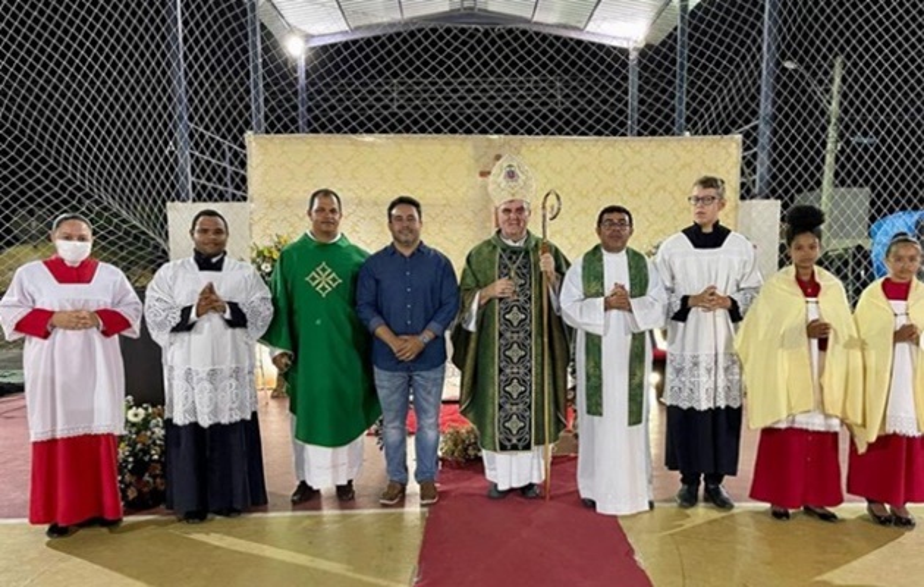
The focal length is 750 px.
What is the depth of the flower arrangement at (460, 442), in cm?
496.1
